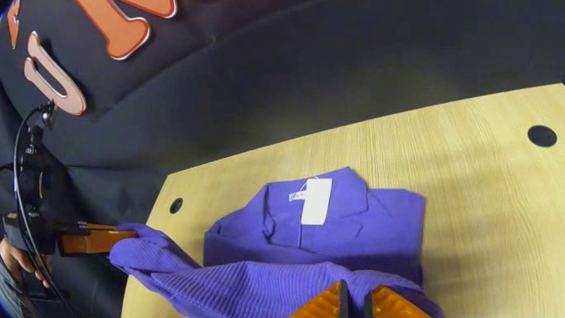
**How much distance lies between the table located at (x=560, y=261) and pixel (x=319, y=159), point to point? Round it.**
I get 45 centimeters.

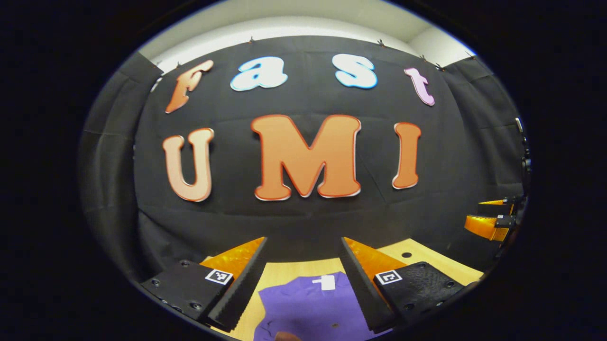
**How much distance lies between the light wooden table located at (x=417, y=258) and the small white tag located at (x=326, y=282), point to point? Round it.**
I get 49 centimeters.

